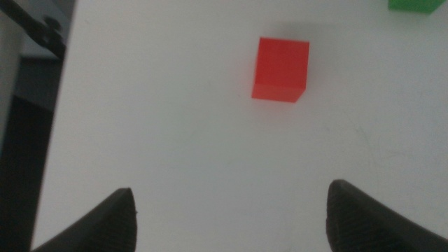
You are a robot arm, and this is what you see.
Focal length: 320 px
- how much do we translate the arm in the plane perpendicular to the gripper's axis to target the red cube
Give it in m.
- right: 0.054 m, up: 0.022 m
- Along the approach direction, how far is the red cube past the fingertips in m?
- roughly 0.213 m
